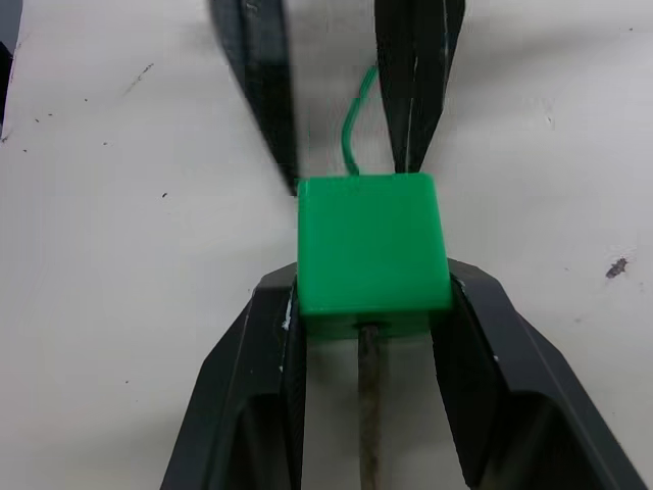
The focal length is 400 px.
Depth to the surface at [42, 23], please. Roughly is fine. about 15 cm
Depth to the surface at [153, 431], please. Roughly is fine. about 9 cm
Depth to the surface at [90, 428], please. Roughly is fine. about 9 cm
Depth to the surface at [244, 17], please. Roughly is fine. about 8 cm
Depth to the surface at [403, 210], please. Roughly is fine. about 8 cm
